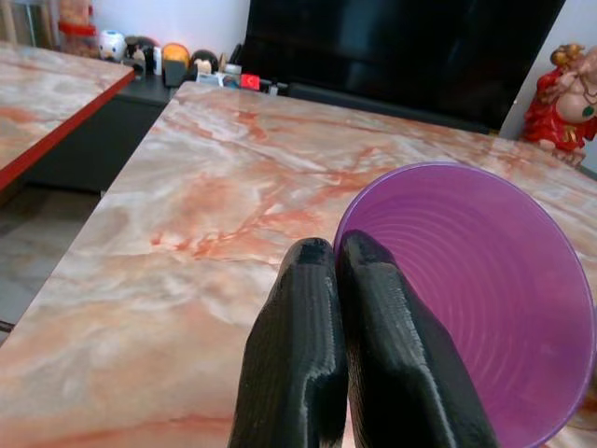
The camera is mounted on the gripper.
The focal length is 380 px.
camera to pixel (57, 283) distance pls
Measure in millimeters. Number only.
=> 266
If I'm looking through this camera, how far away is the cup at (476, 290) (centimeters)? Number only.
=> 13.0
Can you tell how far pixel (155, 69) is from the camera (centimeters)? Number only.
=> 133.3
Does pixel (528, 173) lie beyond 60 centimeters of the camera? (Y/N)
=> Y
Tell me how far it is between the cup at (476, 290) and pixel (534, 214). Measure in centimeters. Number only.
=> 3.4
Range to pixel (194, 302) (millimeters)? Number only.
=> 274
